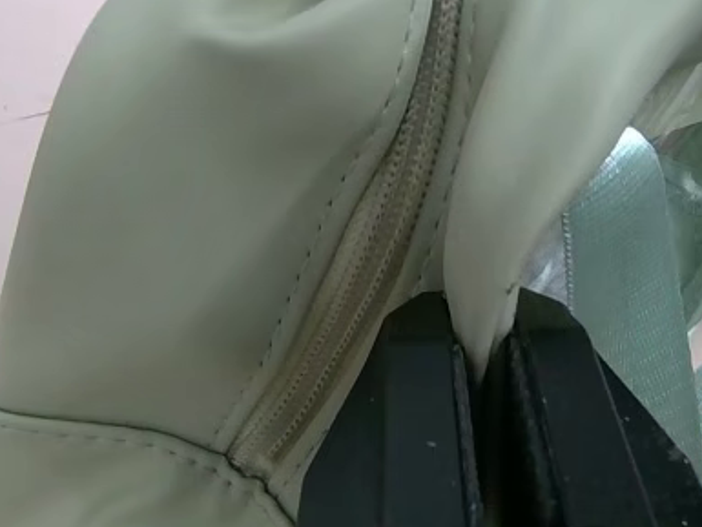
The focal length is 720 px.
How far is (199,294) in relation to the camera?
0.107m

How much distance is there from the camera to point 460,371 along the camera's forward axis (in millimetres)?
71

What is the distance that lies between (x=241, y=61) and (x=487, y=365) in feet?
0.168

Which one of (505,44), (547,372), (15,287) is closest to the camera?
(547,372)

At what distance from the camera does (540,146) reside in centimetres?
8.1

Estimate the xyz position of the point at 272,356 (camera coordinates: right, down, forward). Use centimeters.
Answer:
(-1.2, 1.4, 11.0)

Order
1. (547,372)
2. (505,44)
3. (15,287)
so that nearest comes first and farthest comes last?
(547,372)
(505,44)
(15,287)

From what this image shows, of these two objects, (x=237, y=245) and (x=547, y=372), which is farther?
(x=237, y=245)

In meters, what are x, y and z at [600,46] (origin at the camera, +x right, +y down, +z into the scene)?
(0.030, -0.026, 0.084)

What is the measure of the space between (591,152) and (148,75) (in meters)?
0.060

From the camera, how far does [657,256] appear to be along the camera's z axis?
105 mm

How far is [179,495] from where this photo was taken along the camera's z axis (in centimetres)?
12.2

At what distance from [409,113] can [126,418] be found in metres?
0.068

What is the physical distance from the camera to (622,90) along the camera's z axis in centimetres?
8.1

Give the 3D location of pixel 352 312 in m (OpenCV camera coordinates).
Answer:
(0.000, 0.007, 0.105)

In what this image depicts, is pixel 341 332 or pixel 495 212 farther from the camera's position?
pixel 341 332

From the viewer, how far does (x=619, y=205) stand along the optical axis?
9.7 cm

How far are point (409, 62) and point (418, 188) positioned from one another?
0.054 ft

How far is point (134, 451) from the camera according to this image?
4.84 inches

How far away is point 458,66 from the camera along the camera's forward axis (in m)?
0.095

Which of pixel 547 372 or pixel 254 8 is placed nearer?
pixel 547 372
